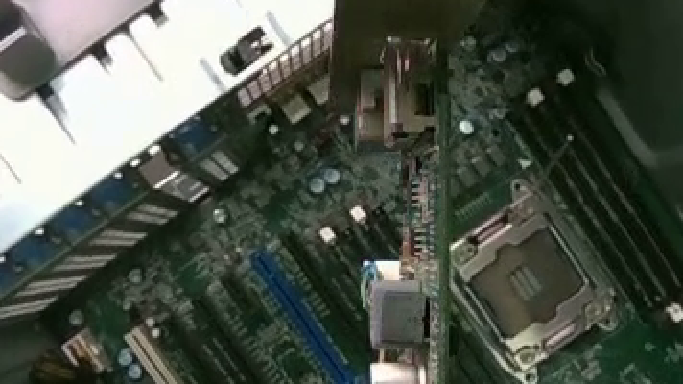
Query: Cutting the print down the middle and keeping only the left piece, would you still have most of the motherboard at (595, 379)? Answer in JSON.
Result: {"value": "no"}
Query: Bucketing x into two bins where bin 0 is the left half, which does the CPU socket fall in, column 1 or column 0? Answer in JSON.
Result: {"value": "column 1"}
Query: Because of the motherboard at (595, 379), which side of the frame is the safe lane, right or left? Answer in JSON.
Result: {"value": "left"}
